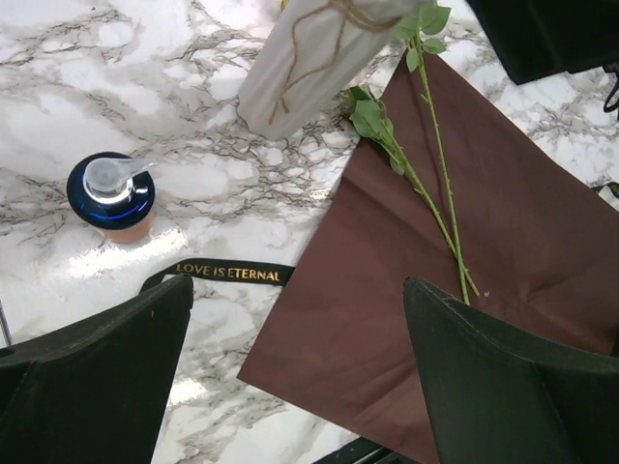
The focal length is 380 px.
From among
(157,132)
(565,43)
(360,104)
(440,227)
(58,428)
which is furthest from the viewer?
(440,227)

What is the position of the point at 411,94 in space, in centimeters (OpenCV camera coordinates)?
(14.4, -20.6, 54.5)

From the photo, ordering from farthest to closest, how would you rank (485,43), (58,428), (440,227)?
1. (485,43)
2. (440,227)
3. (58,428)

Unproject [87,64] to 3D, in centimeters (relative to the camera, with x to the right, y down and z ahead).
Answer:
(-23.0, -17.7, 38.4)

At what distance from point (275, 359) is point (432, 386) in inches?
13.35

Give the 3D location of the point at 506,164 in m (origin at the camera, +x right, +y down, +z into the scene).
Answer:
(0.314, -0.116, 0.607)

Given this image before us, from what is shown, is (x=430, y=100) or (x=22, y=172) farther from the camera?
(x=430, y=100)

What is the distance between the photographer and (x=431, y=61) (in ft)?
1.855

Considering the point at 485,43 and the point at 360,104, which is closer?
the point at 360,104

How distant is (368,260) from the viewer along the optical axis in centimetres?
48.9

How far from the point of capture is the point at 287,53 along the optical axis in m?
0.294

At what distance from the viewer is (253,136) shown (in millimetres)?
447

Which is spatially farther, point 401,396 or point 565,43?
point 401,396

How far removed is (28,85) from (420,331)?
428 mm

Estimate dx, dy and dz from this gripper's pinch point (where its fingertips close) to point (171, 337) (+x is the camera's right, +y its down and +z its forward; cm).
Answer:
(-4.1, 1.6, -2.1)

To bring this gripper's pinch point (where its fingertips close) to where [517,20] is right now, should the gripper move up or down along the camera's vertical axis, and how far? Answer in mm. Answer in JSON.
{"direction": "up", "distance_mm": 132}

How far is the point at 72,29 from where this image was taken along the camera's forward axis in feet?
1.251

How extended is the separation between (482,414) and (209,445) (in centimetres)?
39.1

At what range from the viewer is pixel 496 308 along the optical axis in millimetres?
570

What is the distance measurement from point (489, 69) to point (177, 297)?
2.164 ft

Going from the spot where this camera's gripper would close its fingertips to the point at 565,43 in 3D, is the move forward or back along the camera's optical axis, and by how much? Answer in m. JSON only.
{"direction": "forward", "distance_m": 0.043}

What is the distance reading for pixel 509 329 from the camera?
0.304 feet

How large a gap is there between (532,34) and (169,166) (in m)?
0.342

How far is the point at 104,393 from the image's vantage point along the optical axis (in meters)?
0.088

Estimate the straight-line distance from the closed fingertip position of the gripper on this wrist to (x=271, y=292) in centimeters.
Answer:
29.5

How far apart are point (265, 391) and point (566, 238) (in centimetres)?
56.2

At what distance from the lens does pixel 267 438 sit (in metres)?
0.421
